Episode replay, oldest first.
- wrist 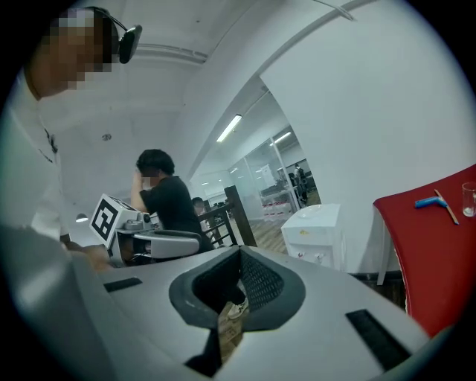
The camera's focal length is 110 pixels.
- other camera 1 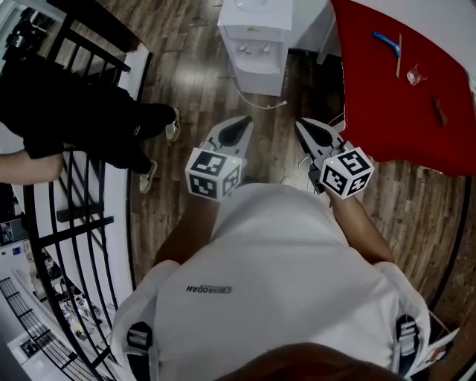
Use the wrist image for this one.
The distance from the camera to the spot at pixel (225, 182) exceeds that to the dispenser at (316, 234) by 416 centimeters.
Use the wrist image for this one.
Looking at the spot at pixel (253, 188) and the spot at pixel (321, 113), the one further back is the spot at pixel (253, 188).
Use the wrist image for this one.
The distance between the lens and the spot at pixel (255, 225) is 345 centimeters.
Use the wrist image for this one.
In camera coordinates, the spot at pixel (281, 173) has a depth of 301 centimeters.
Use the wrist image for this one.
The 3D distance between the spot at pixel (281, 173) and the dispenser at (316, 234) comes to 276 centimeters.
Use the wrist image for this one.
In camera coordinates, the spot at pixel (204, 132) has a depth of 169 centimeters.
